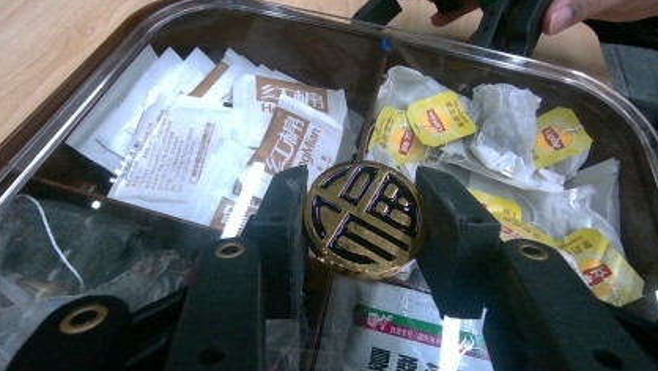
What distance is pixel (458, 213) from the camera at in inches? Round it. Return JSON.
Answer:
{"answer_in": 3}
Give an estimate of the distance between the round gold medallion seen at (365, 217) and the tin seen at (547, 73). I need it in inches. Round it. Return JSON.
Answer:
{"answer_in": 6}
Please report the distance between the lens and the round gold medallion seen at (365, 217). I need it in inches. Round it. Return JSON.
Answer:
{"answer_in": 3}
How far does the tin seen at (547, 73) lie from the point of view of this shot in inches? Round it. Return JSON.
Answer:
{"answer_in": 7}
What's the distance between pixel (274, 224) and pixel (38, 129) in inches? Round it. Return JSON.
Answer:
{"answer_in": 5}
